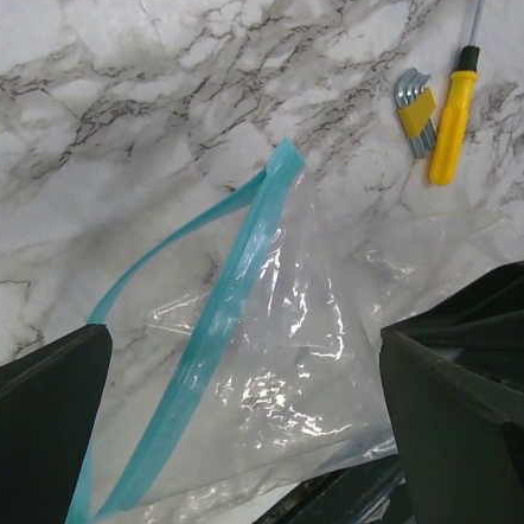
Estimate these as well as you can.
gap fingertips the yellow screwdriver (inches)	11
